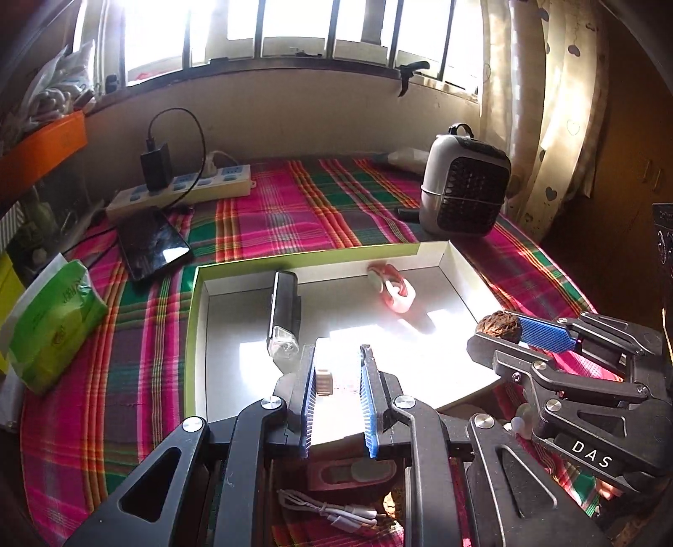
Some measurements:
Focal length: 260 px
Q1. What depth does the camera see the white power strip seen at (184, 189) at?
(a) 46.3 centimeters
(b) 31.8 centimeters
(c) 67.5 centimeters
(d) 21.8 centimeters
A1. (b)

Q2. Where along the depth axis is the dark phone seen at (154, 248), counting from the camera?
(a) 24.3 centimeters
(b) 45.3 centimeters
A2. (a)

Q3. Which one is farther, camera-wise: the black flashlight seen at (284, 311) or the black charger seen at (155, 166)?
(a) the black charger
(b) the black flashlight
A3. (a)

